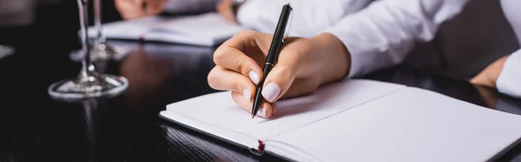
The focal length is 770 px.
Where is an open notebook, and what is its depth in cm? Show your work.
Pixel: (172, 30)
Endpoints: (89, 30), (243, 30)
Span in the image = 243 - 89 = 154 px
Physical span ~ 21.9 cm
Distance = focal length * physical span / span in the image = 770 * 21.9 / 154 = 109.5 cm
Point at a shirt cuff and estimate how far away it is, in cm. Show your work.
Pixel: (355, 50)
Endpoints: (337, 26), (368, 71)
Span in the image = sqrt((368 - 337)**2 + (71 - 26)**2) = 55 px
Physical span ~ 5.7 cm
Distance = focal length * physical span / span in the image = 770 * 5.7 / 55 = 79.8 cm
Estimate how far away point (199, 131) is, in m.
0.639
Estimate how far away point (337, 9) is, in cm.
94.7
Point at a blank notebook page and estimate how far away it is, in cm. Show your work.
Pixel: (286, 109)
Endpoints: (168, 111), (403, 86)
Span in the image = sqrt((403 - 168)**2 + (111 - 86)**2) = 236 px
Physical span ~ 20.4 cm
Distance = focal length * physical span / span in the image = 770 * 20.4 / 236 = 66.6 cm
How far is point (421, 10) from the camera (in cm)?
85.8
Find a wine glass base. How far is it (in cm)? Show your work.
Pixel: (88, 87)
Endpoints: (49, 91), (128, 83)
Span in the image = sqrt((128 - 49)**2 + (91 - 83)**2) = 79 px
Physical span ~ 8.1 cm
Distance = focal length * physical span / span in the image = 770 * 8.1 / 79 = 78.9 cm
